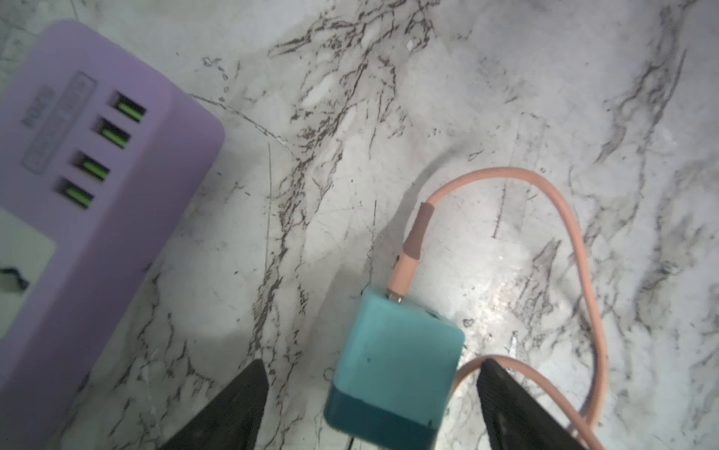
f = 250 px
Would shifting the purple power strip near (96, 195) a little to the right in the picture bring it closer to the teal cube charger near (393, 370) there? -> yes
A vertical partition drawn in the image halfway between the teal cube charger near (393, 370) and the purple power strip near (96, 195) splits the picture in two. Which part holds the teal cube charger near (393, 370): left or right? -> right
